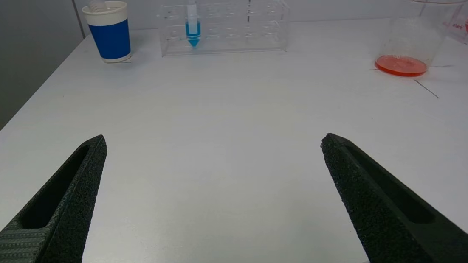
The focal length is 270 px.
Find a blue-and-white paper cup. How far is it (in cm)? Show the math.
Position in the image: (108, 26)
Endpoints: (93, 36), (128, 27)
Apparent size = √((128 − 93)² + (36 − 27)²) = 36 px
Real size ≈ 6.4 cm
Distance = focal length × real size ÷ apparent size = 270 × 6.4 ÷ 36 = 48.0 cm
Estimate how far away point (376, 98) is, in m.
0.38
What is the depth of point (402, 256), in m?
0.07
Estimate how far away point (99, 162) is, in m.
0.11
